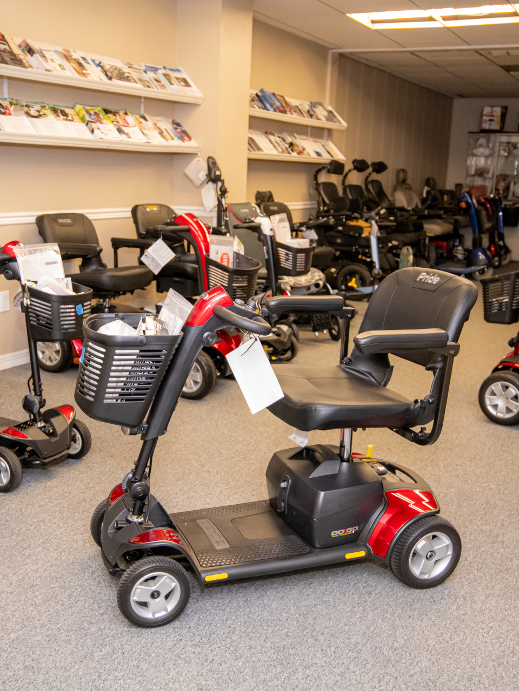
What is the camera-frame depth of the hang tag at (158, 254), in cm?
302.9
